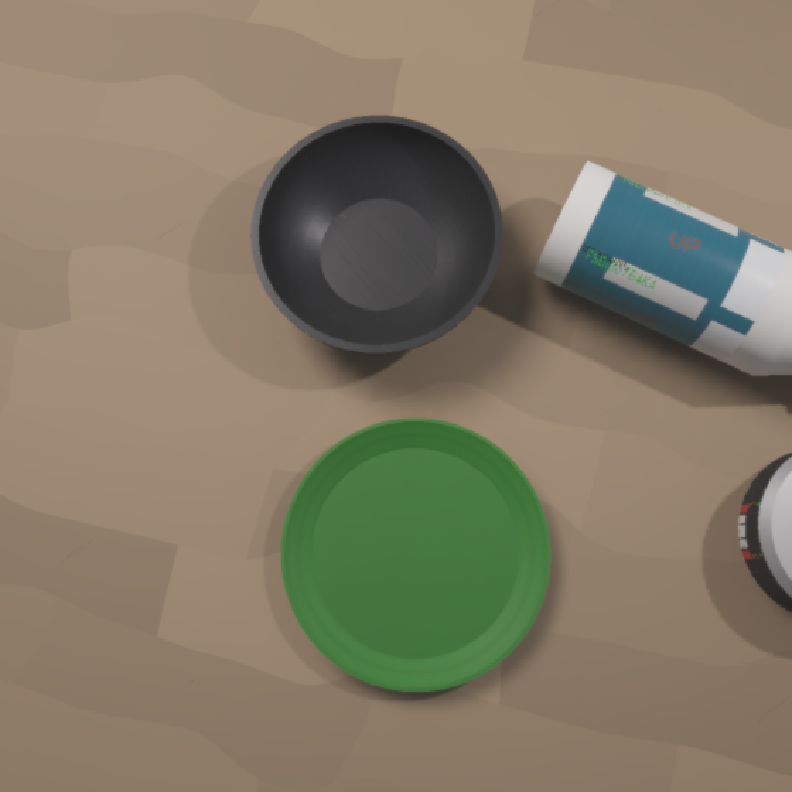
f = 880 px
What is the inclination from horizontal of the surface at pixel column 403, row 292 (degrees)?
0

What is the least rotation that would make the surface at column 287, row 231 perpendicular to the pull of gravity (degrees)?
43

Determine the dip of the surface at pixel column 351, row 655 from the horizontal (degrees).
30

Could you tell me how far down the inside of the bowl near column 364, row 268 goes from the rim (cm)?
3

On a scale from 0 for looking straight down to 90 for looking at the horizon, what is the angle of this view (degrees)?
12

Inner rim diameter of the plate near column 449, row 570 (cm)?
13

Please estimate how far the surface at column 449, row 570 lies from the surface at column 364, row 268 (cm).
16

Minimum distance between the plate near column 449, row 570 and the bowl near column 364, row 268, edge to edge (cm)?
3

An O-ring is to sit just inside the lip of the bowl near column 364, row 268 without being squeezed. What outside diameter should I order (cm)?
12

